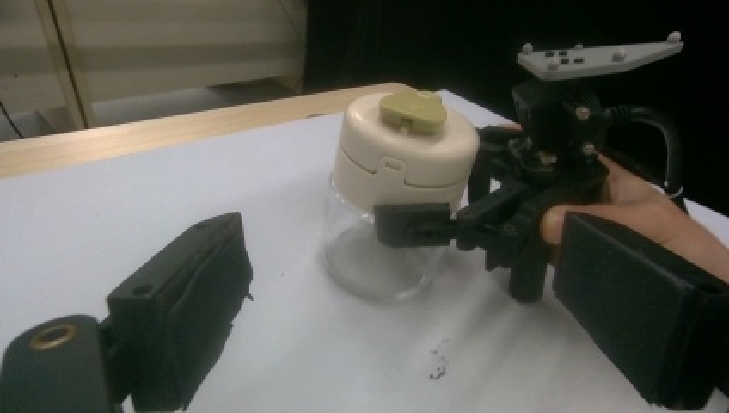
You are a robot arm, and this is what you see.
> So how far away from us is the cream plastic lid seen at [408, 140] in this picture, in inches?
~7.3 in.
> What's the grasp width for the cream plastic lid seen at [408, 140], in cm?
~7.5 cm.
